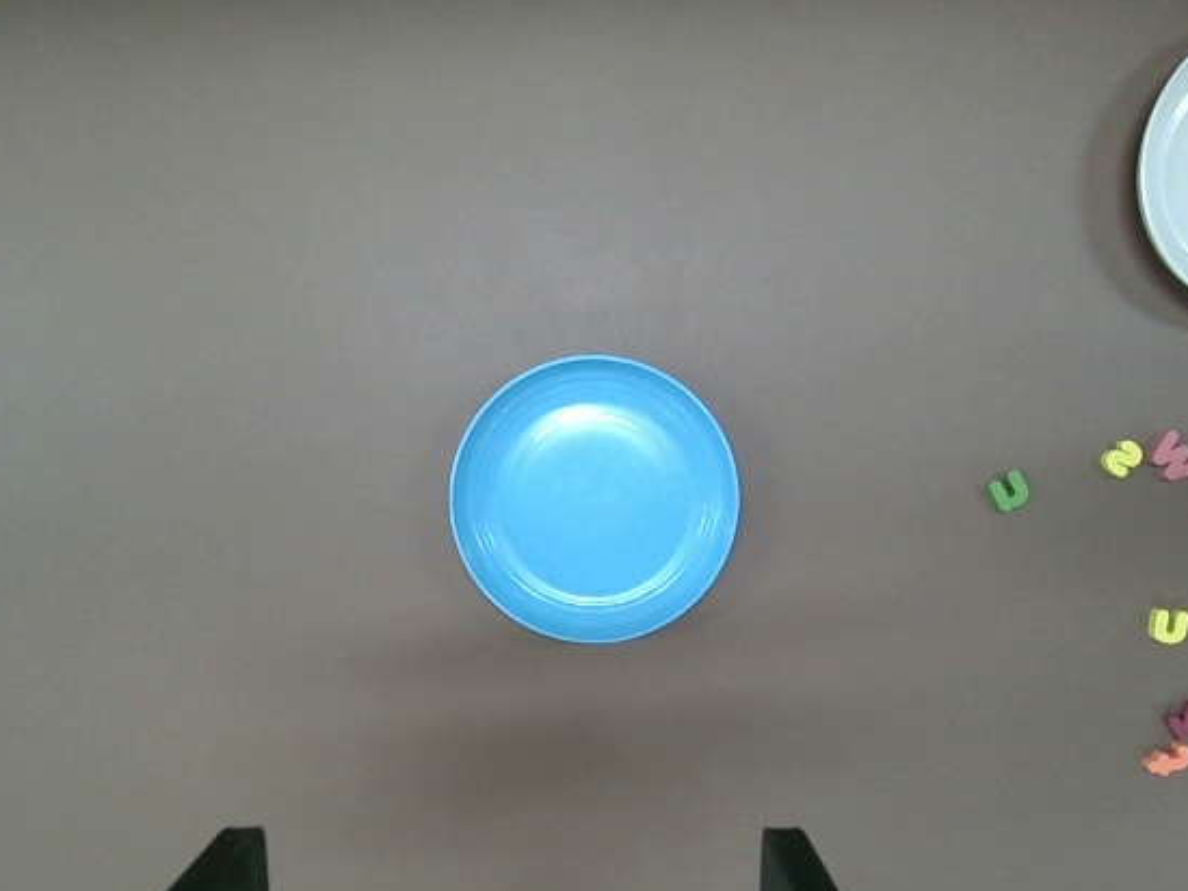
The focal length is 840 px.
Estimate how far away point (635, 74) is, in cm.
56.2
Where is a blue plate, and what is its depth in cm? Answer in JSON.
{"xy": [594, 498], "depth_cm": 59.2}
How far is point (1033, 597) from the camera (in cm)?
60.0
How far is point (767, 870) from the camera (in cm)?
14.8
